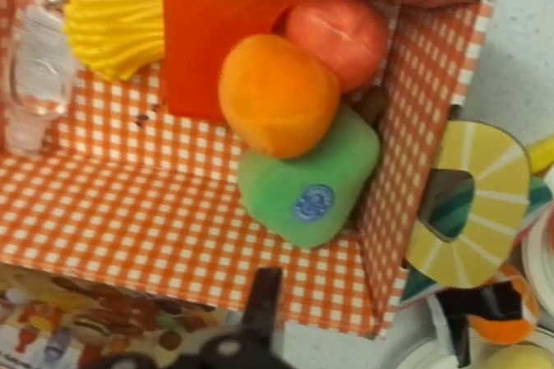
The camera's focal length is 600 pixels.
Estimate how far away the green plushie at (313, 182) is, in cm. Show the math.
True span ≈ 7.7 cm
Opposite edges: (248, 213), (379, 153)
Apparent span = √((379 − 248)² + (213 − 153)²) = 144 px
Depth = focal length × true span ÷ apparent span = 600 × 7.7 ÷ 144 = 32.1 cm
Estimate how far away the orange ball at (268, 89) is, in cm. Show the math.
True span ≈ 5.6 cm
Opposite edges: (230, 53), (321, 138)
Apparent span = √((321 − 230)² + (138 − 53)²) = 125 px
Depth = focal length × true span ÷ apparent span = 600 × 5.6 ÷ 125 = 26.9 cm
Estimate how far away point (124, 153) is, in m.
0.378
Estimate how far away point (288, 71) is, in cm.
26.6
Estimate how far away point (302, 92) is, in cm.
26.7
